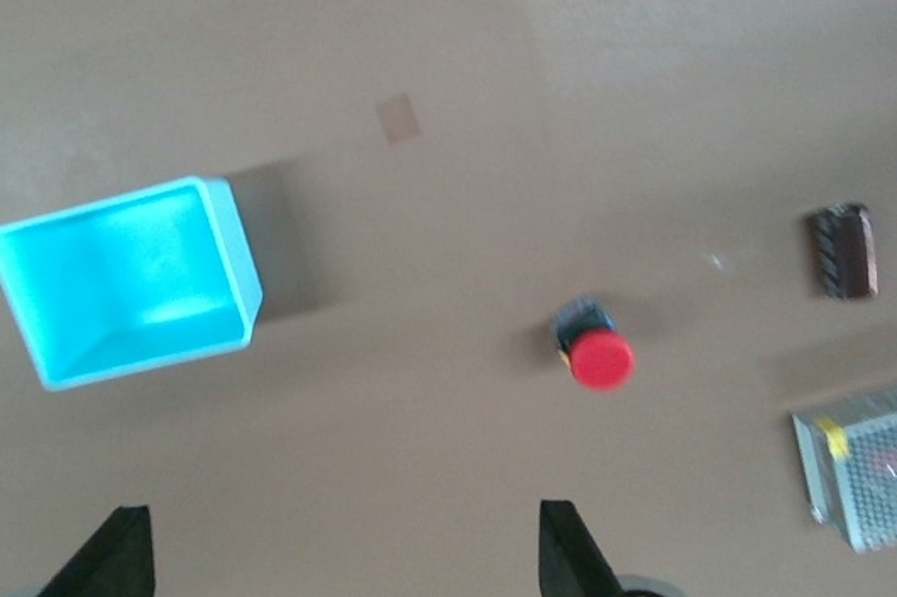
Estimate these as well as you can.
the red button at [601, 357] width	3.8 centimeters.
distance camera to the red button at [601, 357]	40.4 centimeters.
